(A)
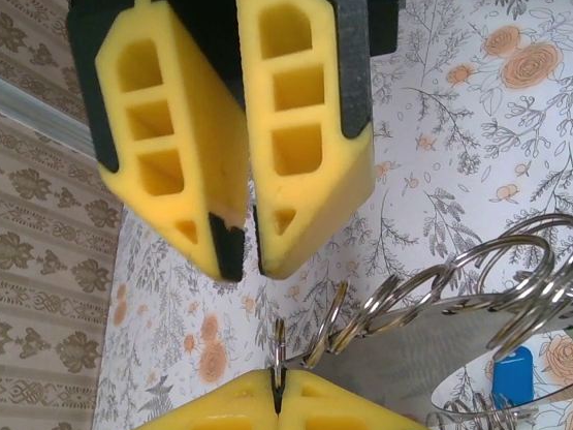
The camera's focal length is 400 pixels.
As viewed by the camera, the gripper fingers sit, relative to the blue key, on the left.
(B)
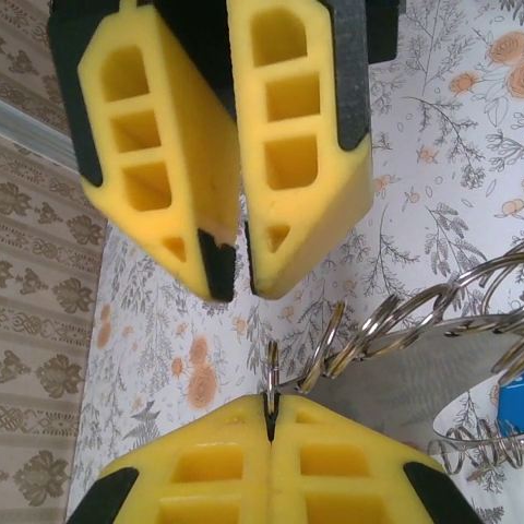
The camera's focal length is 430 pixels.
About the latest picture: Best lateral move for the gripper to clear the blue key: left.
